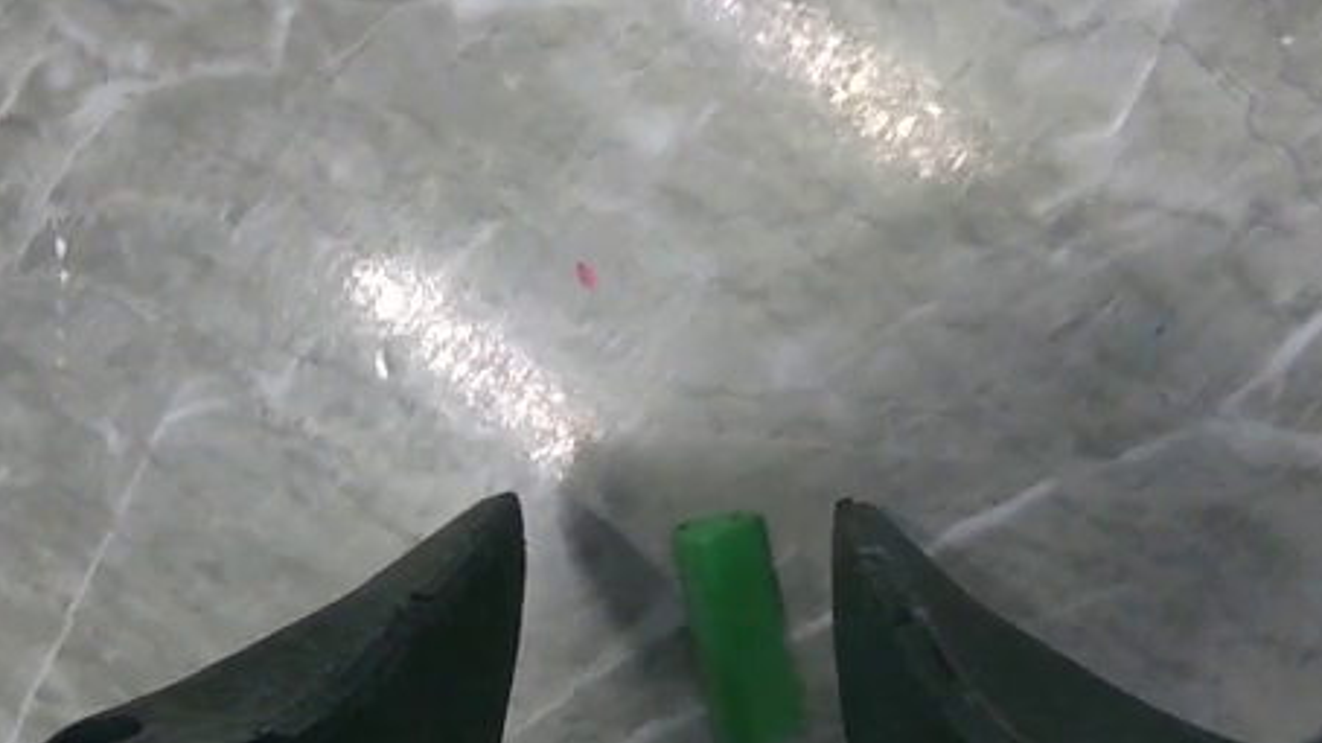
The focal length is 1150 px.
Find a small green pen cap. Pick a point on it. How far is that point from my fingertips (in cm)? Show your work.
Where the fingertips would meet: pixel (670, 530), depth ≈ 14.9 cm
Small green pen cap: pixel (726, 560), depth ≈ 15.6 cm
Forward = object depth - fingertip depth = 15.6 - 14.9 = 0.7 cm
Right of the fingertips ≈ 0.7 cm
Down from the fingertips ≈ 0.5 cm
Straight-line distance = sqrt(forward^2 + right^2 + down^2) = sqrt(0.7^2 + 0.7^2 + 0.5^2) = 1.1 cm
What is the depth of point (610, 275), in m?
0.159
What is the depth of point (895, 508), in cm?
15.5
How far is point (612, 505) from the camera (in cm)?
16.3
